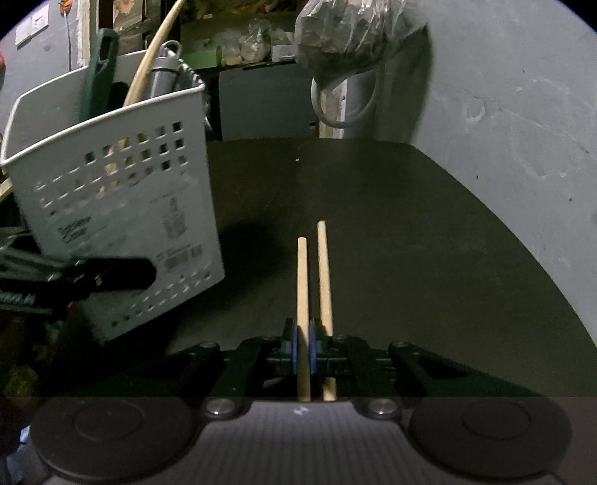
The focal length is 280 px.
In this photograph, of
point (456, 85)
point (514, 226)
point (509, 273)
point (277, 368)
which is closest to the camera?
point (277, 368)

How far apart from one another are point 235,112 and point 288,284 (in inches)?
40.44

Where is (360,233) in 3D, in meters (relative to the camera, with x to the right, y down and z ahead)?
(0.054, -0.025, 0.257)

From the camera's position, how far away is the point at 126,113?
3.83 inches

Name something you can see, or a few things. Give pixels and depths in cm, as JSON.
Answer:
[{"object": "dark counter", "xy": [410, 243], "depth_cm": 24.9}, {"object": "perforated white plastic utensil basket", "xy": [123, 209], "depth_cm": 12.3}]

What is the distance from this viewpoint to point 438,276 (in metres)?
0.215

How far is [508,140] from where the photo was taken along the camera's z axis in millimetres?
259

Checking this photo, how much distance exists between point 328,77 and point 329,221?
32.1 centimetres

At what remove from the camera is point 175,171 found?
0.439 ft

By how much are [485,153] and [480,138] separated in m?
0.024

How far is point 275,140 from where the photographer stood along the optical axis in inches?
18.66

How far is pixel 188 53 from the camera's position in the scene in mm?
1327

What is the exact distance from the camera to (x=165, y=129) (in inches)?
4.62

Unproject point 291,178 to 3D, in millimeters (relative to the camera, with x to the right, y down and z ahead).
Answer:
(-14, -104, 345)

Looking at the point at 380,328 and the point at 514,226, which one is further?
the point at 514,226

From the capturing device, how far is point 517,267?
0.736ft

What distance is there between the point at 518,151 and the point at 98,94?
41.9 centimetres
